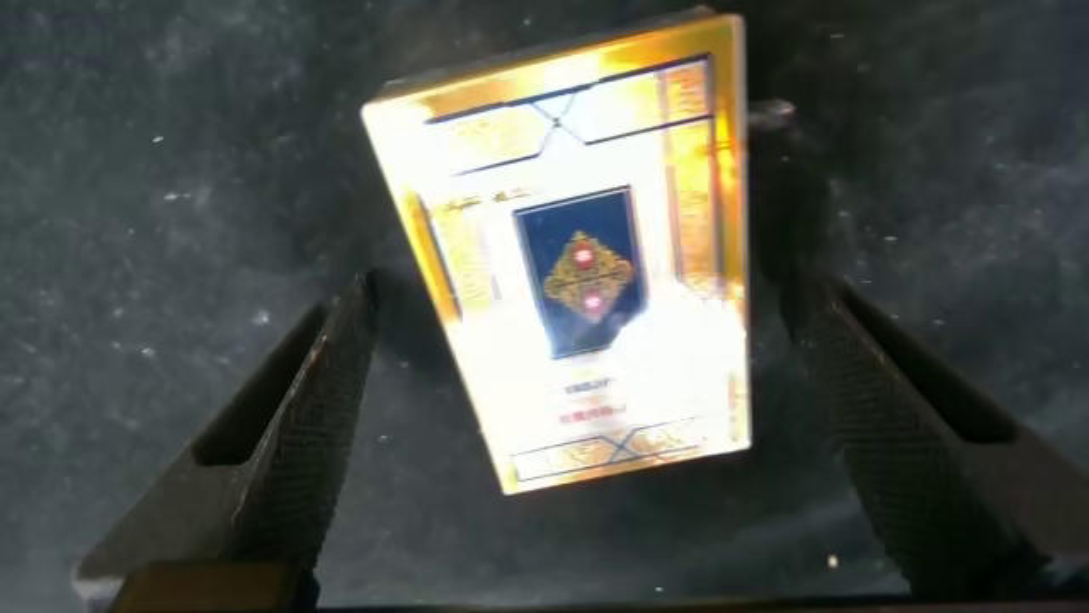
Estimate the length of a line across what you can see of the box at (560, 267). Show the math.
Real span ≈ 5.9 cm
Edges: (432, 298), (744, 224)
Span in the image = √((744 − 432)² + (298 − 224)²) = 321 px
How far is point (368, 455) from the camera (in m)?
0.147
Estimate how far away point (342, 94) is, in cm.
10.2
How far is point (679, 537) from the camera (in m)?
0.167
